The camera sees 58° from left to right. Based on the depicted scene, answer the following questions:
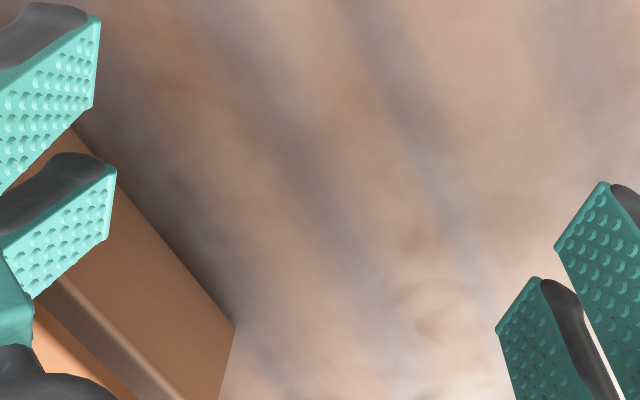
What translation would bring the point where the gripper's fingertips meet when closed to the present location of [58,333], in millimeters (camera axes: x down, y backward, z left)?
(32, 2, 62)

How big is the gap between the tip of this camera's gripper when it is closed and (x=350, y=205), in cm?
5.1

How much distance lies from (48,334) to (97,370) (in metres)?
0.017

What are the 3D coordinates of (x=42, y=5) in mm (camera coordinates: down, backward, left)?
(-37, -110, 53)

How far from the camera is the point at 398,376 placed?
231 millimetres

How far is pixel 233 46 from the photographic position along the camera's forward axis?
0.159 metres

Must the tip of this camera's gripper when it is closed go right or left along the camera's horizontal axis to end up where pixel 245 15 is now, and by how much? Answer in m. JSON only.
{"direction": "left", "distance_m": 0.022}

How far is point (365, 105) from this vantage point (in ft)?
0.546

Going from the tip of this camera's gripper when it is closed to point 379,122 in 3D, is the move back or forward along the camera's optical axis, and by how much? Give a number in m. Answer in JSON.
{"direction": "forward", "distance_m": 0.033}

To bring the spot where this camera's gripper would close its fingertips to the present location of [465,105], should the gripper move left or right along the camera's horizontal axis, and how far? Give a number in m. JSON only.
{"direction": "right", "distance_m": 0.039}

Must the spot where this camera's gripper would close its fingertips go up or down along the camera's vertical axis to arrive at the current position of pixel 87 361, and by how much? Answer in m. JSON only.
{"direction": "down", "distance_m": 0.039}

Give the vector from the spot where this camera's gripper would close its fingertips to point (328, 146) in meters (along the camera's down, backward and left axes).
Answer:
(-0.015, -0.039, -0.001)

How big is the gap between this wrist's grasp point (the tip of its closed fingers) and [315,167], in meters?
0.044

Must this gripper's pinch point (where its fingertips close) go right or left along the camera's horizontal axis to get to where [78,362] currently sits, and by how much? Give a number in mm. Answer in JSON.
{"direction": "left", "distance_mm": 58}

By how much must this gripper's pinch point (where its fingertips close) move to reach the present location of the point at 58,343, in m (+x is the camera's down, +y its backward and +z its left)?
(0.033, 0.005, 0.061)

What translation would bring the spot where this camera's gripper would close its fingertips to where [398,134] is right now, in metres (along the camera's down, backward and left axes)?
(-0.019, -0.035, -0.021)

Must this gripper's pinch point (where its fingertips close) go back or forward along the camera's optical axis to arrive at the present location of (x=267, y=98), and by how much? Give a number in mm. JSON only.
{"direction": "forward", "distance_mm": 31}

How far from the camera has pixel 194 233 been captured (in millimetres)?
197
